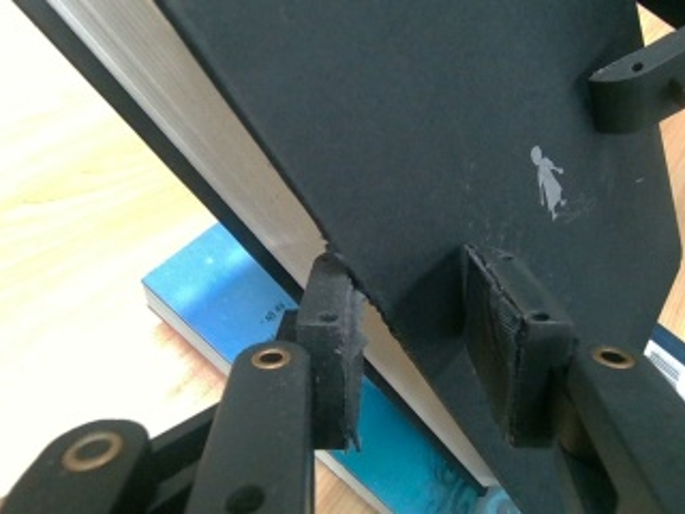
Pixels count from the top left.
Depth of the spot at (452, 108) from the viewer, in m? roughly 0.092 meters
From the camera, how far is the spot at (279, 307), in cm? roughly 20.3 centimeters
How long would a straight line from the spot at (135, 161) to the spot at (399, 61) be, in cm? roughly 22.1 centimeters
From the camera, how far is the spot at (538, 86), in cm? roughly 11.2 centimeters
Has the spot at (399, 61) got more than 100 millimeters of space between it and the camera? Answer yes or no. no
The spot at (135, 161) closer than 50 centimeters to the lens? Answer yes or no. yes
